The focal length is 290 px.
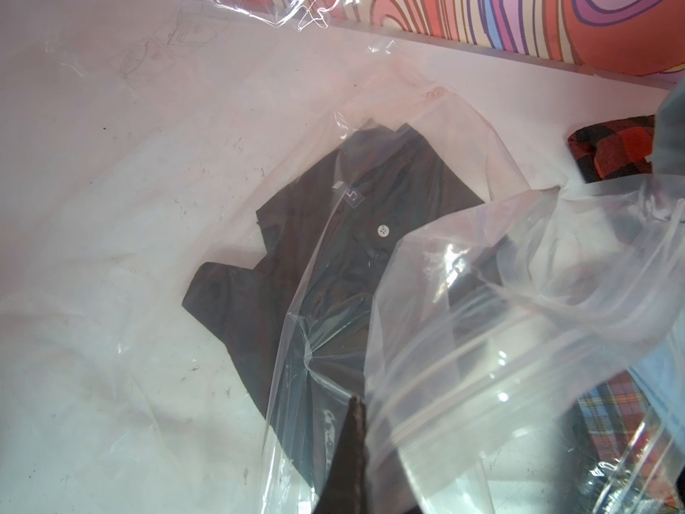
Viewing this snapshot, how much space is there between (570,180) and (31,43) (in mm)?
630

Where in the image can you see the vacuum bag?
(529, 338)

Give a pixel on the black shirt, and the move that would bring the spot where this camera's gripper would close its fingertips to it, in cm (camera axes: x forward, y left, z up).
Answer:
(329,250), offset (19.5, 1.8, 5.6)

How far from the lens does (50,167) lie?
29.4cm

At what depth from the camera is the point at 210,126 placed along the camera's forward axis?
12.53 inches

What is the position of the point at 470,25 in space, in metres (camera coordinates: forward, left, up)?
(0.382, -0.179, 0.301)

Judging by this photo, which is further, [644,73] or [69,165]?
[644,73]

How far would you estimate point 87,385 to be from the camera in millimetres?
252

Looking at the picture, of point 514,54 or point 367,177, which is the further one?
point 514,54

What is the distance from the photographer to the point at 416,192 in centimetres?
30.8

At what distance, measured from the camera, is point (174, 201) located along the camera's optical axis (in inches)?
11.60

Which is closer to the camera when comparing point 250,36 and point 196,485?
point 196,485

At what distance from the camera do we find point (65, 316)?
0.263 m

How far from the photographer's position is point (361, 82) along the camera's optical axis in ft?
1.148

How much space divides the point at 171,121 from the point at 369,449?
356 millimetres

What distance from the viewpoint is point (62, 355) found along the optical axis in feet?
0.838

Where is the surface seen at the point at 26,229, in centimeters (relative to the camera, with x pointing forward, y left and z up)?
(27.8, 28.2, 2.3)

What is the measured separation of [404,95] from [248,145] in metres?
0.197

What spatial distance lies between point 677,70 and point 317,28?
1.821ft
